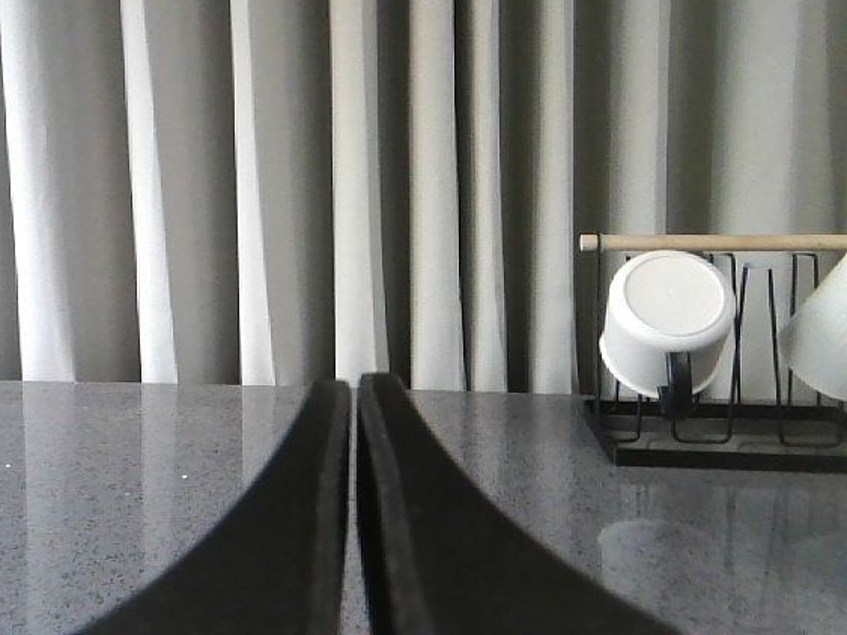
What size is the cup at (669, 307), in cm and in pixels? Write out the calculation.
True size ≈ 11.7 cm
Edge pixels: (641, 393), (688, 253)
Size in pixels = sqrt((688 - 641)^2 + (393 - 253)^2) = 148 px
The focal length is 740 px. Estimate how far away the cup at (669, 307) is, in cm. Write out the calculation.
Depth = focal length * true size / size in pixels = 740 * 11.7 / 148 = 58.5 cm
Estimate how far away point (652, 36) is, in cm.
74.3
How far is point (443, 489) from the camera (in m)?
0.080
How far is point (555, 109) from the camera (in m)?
0.768
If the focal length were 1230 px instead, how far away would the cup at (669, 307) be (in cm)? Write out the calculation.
Depth = focal length * true size / size in pixels = 1230 * 11.7 / 148 = 97.2 cm
